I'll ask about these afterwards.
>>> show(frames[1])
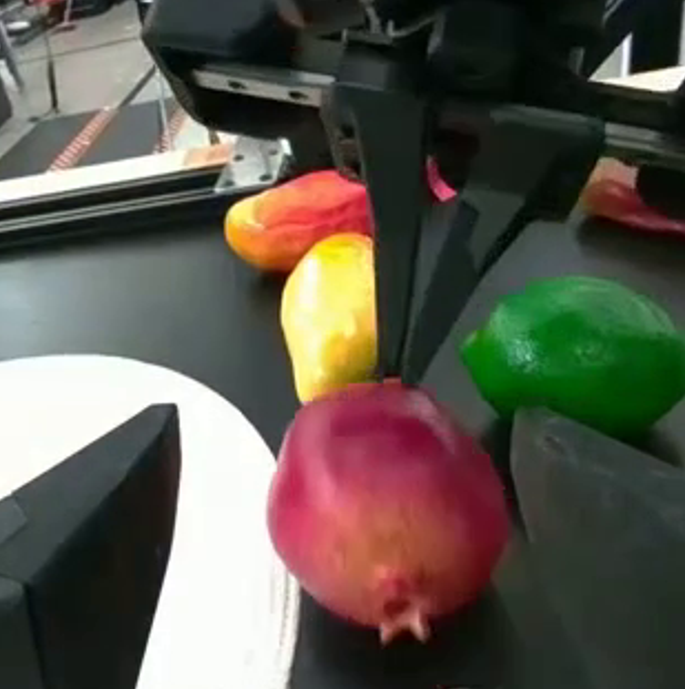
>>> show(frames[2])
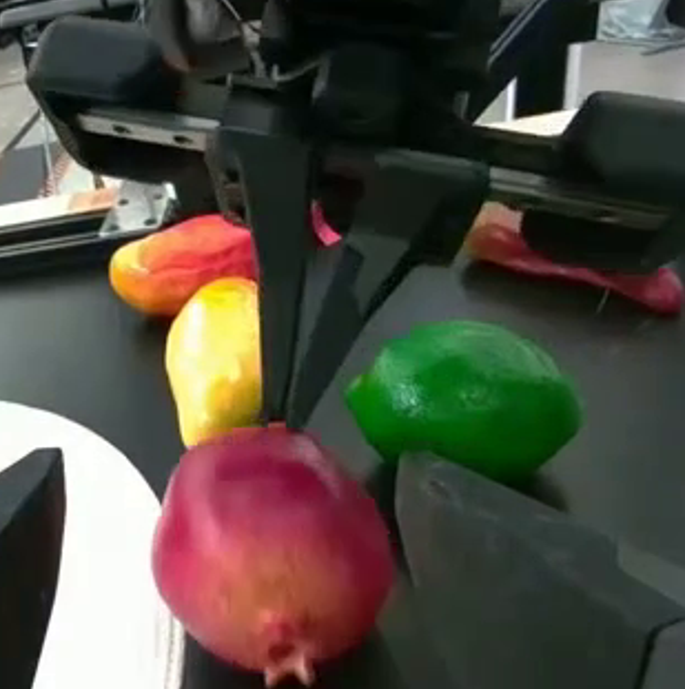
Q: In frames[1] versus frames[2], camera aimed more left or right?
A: left
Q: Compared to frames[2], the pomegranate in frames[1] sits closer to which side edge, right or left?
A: right
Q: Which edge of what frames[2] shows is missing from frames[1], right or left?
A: right
